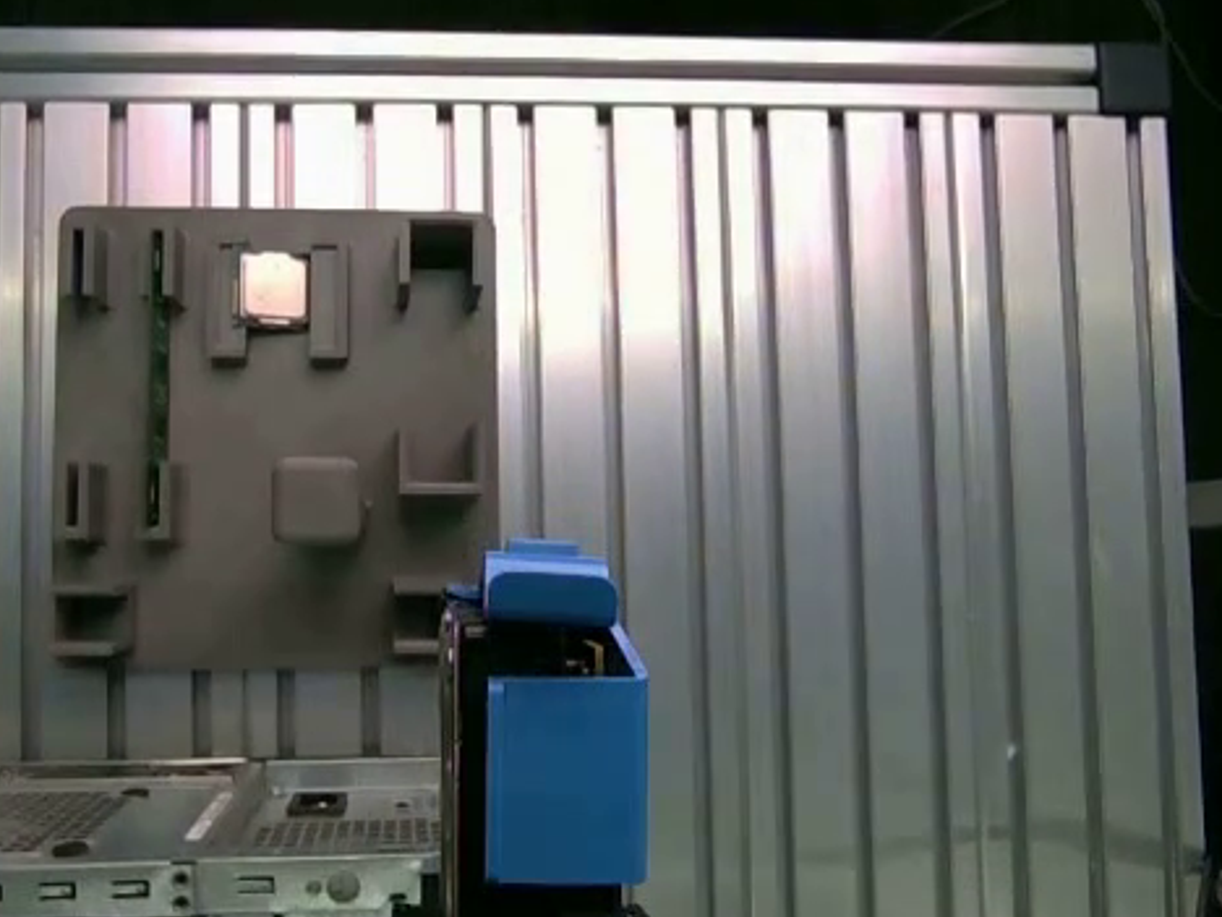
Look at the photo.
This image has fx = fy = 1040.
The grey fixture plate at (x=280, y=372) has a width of 0.20 m.
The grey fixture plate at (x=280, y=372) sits 0.49 m from the camera.
